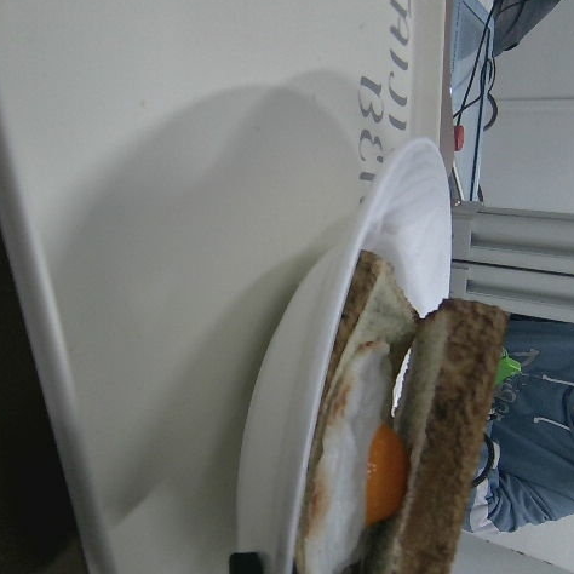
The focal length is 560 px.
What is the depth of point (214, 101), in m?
0.152
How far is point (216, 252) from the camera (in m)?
0.163
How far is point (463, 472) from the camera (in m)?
0.132
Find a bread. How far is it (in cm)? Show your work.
Pixel: (443, 407)
Endpoints: (397, 432), (479, 451)
Size in the image = √((479 - 397)² + (451 - 432)²) = 84 px
Physical size ≈ 1.9 cm
Distance from the camera = focal length × physical size / size in the image = 560 × 1.9 / 84 = 12.7 cm
